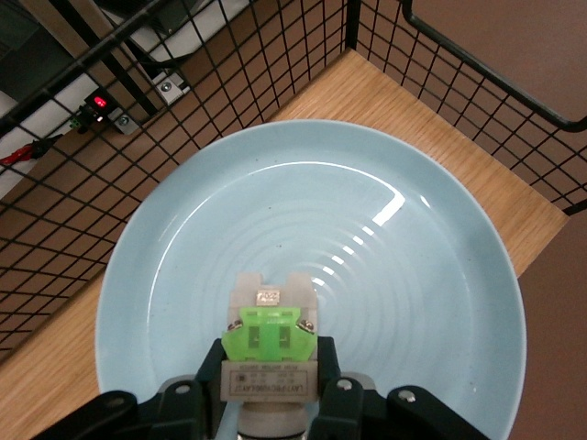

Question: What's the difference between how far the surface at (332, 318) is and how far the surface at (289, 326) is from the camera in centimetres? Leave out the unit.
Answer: 3.3

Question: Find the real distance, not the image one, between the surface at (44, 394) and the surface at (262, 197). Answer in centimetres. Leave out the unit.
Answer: 14.5

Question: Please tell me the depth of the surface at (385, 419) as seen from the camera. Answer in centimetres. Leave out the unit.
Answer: 10.6

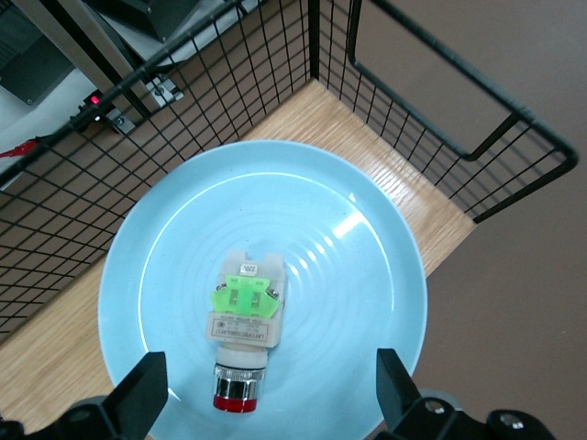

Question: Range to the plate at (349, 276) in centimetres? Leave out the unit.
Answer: 21.8

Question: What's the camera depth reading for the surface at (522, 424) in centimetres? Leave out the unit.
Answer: 9.3

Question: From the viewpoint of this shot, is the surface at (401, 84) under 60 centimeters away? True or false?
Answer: True.

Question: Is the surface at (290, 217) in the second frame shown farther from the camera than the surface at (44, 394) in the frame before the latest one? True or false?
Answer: True.

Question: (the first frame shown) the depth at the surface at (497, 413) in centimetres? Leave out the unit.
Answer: 14.0

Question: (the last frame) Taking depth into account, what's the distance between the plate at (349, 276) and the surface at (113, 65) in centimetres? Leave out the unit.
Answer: 30.2

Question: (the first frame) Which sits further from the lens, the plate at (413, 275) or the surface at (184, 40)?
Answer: surface at (184, 40)

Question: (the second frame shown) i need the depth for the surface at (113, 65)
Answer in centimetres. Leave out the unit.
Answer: 33.7

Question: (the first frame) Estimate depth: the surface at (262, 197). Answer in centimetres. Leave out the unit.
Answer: 18.6

